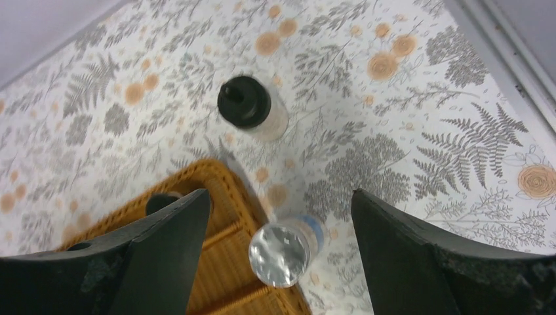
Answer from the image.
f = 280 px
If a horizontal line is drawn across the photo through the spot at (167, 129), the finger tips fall below it.
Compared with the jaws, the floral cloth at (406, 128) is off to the right.
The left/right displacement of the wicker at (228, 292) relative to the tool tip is 7.7 centimetres left.
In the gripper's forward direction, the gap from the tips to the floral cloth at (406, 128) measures 20.0 centimetres.
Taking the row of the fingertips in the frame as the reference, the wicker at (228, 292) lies below it.
